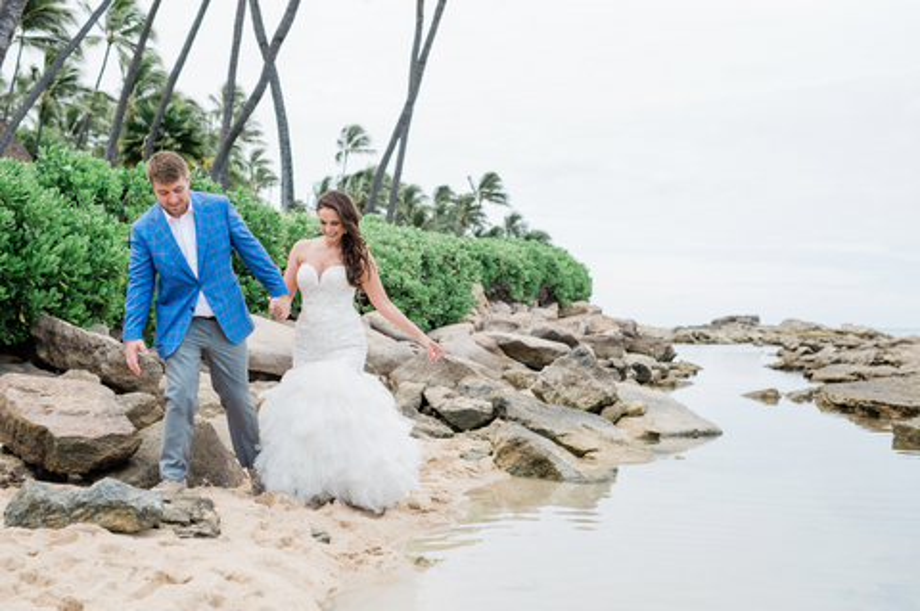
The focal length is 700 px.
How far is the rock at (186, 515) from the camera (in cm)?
413.3
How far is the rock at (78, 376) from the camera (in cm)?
571.5
